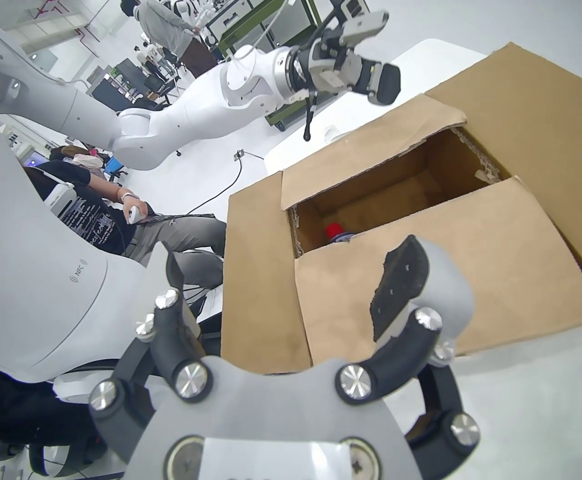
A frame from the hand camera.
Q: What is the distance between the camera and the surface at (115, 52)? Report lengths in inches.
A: Approximately 157.5 inches.
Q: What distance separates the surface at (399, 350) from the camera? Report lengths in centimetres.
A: I'd estimate 6.1 centimetres.
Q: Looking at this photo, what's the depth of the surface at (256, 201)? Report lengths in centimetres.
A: Close to 38.0 centimetres.
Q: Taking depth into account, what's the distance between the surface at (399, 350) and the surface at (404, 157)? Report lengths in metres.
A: About 0.408 metres, straight-line.
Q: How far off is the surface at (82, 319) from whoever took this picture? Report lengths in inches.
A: Roughly 11.3 inches from the viewpoint.
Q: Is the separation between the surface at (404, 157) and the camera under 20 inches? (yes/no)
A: yes
